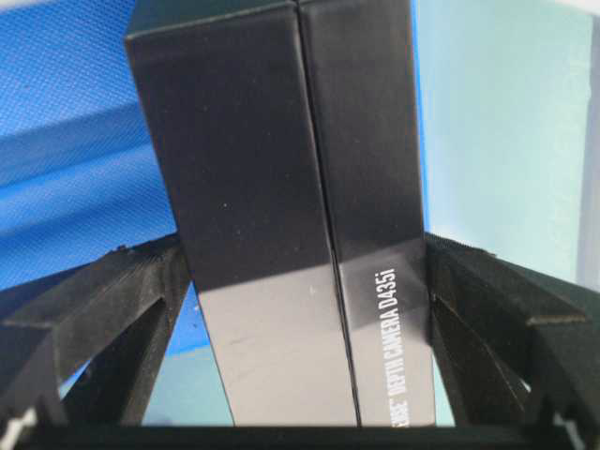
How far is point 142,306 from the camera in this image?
132mm

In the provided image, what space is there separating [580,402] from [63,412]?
0.264 ft

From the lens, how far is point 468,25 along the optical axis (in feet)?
0.684

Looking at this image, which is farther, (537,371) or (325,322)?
(325,322)

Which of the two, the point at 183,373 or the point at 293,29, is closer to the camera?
the point at 293,29

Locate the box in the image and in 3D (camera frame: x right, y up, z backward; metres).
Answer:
[282,187], at (-0.001, 0.007, -0.119)

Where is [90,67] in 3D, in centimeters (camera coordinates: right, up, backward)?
(-6.4, 4.9, -19.1)

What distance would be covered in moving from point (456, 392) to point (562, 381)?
42mm

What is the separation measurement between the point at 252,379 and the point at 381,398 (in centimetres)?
3.4

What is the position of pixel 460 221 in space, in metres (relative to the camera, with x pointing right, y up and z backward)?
(0.069, 0.000, -0.241)

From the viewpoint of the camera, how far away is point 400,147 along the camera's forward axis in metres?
0.119

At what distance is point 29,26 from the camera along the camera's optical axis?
180 millimetres

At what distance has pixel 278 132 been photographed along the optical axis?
0.113 meters

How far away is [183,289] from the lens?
16.0 centimetres

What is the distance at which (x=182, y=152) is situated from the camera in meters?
0.112

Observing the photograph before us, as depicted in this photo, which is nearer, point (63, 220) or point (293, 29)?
point (293, 29)

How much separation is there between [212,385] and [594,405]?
21.8 cm

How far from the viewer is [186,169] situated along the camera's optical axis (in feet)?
0.374
